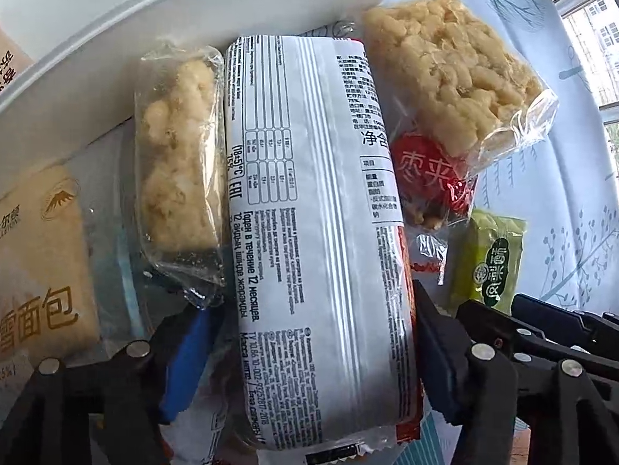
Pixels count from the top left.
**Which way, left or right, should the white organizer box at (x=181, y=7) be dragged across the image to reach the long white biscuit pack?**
Right.

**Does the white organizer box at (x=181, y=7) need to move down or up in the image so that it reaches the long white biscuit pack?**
Down.

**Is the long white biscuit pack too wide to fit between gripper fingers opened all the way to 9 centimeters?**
No.

